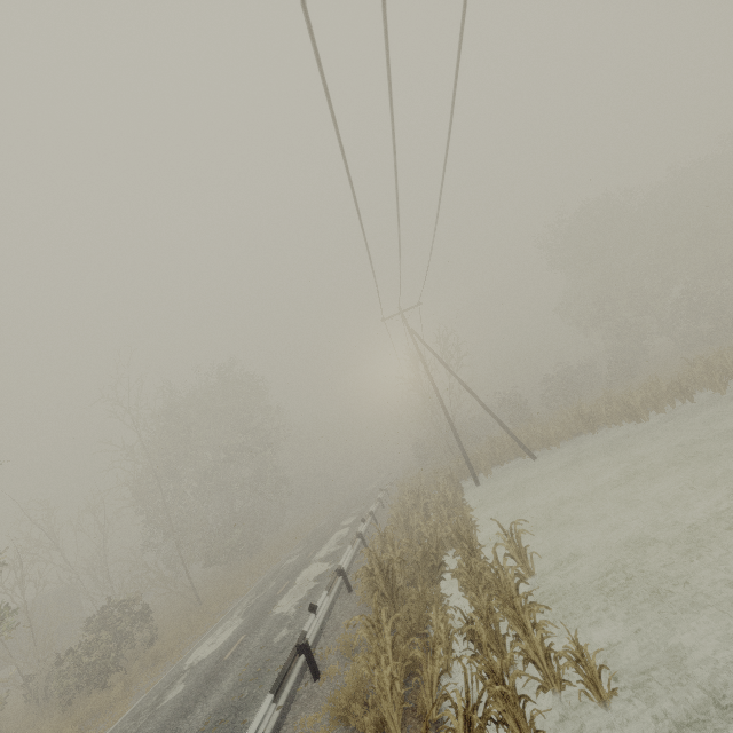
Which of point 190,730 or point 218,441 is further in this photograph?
point 218,441

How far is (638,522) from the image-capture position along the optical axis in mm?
10594

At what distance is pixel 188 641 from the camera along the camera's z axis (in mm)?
17562

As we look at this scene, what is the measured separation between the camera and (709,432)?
14.2 m

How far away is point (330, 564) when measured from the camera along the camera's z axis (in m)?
18.8

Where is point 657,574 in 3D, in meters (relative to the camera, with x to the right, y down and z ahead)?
(6.50, 4.63, 8.17)

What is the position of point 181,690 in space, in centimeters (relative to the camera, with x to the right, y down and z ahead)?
(-598, 1046, 1184)

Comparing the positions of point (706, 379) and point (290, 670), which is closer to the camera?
point (290, 670)

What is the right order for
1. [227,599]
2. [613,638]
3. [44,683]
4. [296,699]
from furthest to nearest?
[227,599] → [44,683] → [296,699] → [613,638]

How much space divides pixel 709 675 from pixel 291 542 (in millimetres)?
33181

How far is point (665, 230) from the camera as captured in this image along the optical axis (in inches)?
1300

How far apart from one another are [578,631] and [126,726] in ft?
44.3

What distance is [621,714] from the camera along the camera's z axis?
556cm

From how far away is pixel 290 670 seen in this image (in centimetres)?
877

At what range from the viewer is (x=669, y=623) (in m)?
6.76

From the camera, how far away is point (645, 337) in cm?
3409

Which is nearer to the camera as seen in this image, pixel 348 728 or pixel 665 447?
pixel 348 728

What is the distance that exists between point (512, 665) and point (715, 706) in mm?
2972

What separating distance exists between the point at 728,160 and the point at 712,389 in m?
29.1

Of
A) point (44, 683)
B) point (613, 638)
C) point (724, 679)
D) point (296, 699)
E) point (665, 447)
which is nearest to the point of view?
point (724, 679)
